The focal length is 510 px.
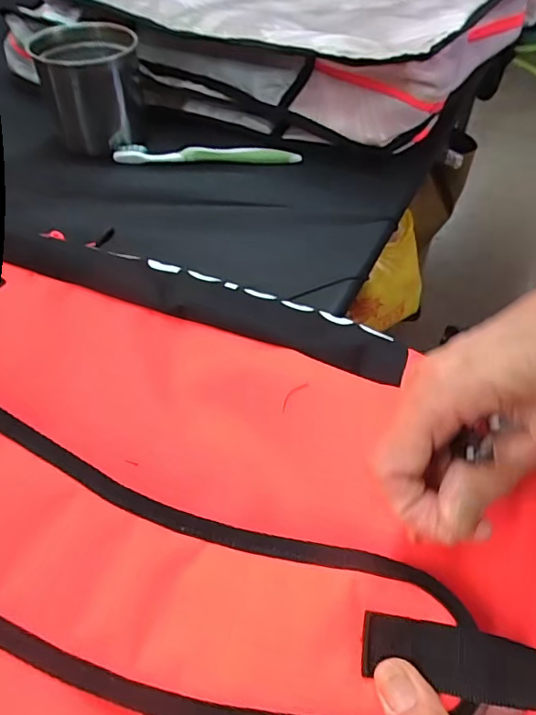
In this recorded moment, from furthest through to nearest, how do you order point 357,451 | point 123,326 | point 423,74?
point 423,74 → point 123,326 → point 357,451

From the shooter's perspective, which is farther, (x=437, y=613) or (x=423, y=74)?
(x=423, y=74)

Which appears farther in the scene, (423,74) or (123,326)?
(423,74)

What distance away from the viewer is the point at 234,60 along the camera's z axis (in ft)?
1.752

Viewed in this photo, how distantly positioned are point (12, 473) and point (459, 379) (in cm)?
21.0

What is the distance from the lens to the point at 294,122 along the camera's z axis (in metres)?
0.518

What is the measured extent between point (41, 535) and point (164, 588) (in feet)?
0.205

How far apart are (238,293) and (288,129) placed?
27.3 centimetres

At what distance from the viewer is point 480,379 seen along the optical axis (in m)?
0.198

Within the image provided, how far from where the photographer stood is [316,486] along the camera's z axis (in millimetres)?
279

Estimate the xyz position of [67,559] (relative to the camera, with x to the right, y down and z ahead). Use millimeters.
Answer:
(-92, 92, 234)

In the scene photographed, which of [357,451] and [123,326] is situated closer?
[357,451]

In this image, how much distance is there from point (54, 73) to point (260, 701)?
0.521 metres

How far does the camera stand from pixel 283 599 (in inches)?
8.98

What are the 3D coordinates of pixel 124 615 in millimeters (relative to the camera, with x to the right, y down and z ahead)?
(-63, 113, 225)

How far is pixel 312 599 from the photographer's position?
22.7 cm

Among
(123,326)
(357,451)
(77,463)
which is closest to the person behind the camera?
(77,463)

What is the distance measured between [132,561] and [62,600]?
1.28 inches

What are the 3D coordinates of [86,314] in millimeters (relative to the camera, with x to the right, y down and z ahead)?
(-120, -28, 337)

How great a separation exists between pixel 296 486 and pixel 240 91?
1.425ft

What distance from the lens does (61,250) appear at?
361 mm

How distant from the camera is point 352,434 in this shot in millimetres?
286

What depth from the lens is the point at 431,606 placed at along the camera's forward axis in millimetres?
217
